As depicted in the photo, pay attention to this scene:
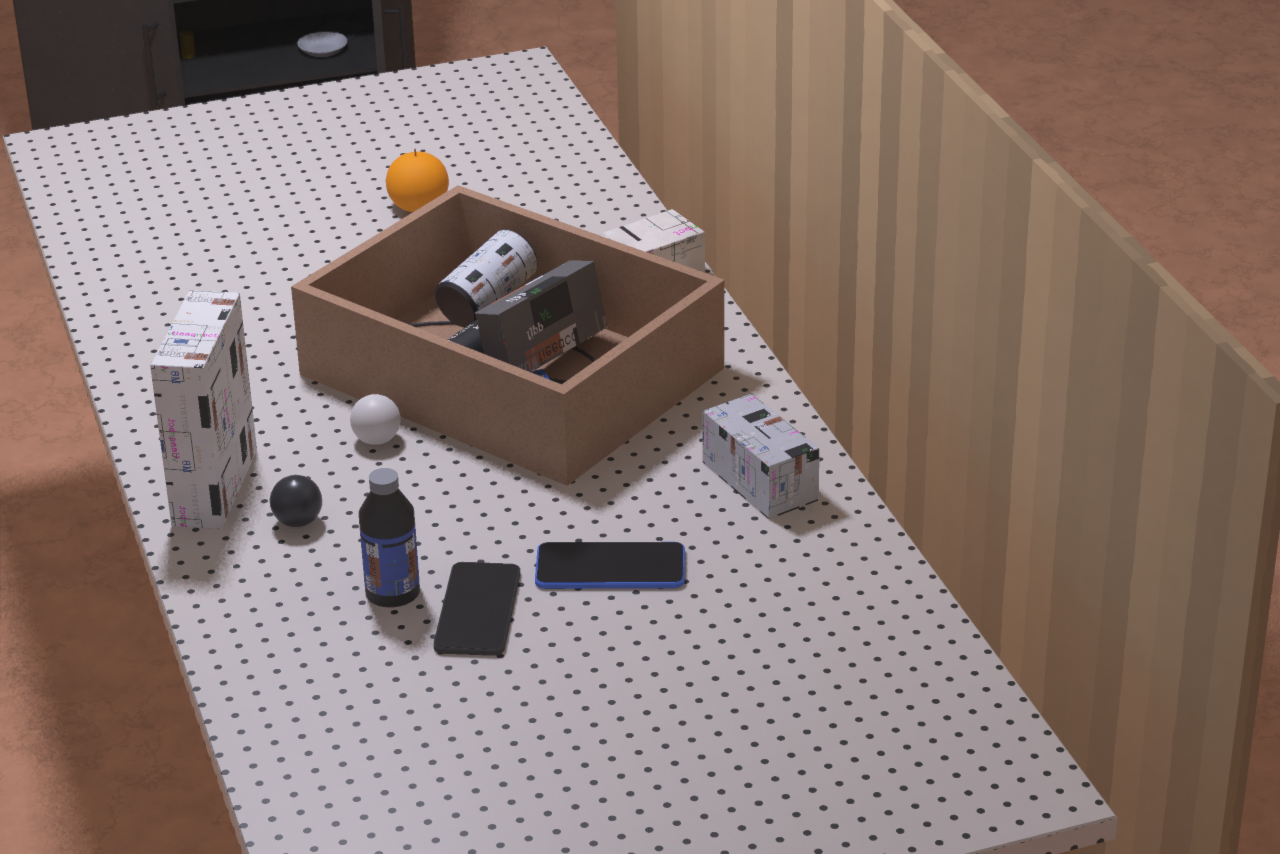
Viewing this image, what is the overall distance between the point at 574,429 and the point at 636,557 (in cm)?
18.4

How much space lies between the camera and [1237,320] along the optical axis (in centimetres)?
465.9

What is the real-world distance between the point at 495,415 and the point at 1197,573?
0.86 m

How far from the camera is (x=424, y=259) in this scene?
11.187 ft

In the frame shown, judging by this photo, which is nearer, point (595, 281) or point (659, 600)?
point (659, 600)

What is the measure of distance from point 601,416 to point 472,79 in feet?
3.23

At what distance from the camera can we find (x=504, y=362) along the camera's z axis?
3093mm

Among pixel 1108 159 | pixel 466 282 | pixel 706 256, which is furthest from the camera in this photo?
pixel 1108 159

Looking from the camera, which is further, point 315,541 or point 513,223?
point 513,223

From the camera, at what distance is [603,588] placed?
2.94m

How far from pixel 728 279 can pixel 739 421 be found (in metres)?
0.75

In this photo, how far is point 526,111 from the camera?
12.691 ft

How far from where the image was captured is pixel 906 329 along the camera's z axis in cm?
320.5

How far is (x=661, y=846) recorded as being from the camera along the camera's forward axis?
260.4 centimetres

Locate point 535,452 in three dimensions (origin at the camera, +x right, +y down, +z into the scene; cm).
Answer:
(-11.6, 2.8, 311.0)

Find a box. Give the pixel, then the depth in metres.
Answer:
(761, 456), 3.019 metres

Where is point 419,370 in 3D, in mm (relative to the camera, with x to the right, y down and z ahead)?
(-249, -64, 3168)

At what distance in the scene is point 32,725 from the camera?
382.4 cm
